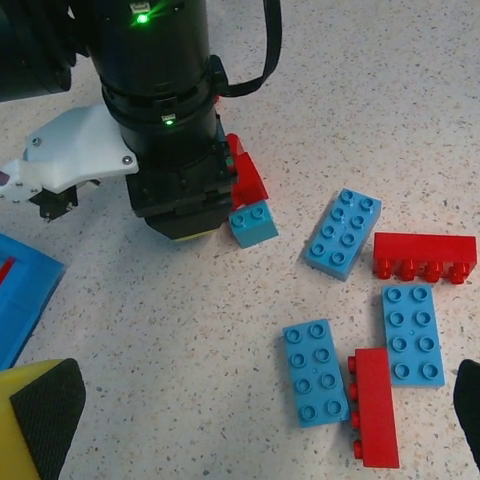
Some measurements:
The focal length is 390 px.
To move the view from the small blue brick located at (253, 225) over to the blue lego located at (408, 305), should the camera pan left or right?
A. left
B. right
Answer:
B. right
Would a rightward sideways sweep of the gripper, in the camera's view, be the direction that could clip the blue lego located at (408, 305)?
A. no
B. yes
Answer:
B. yes
